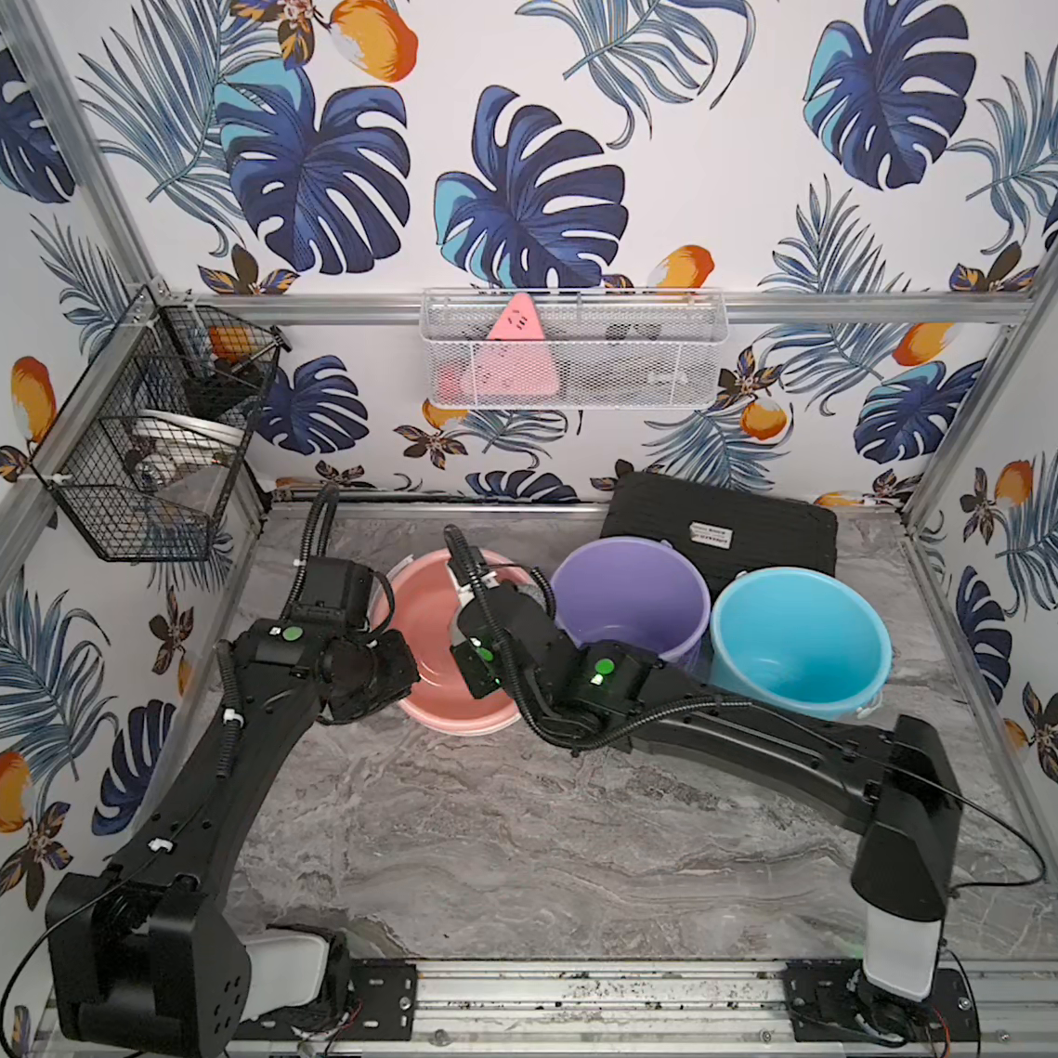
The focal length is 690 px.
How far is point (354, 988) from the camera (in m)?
0.762
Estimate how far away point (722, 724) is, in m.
0.511
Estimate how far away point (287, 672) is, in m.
0.542
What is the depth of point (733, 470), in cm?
121.4
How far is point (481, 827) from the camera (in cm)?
88.8
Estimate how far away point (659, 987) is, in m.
0.775
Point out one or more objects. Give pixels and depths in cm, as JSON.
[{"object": "aluminium front rail", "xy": [463, 1008], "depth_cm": 76.7}]
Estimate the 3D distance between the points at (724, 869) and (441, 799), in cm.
36.9
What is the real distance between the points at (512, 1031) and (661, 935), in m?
0.196
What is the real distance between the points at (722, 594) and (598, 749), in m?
0.419
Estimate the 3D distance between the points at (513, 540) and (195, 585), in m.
0.515
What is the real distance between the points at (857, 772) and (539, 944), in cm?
49.0
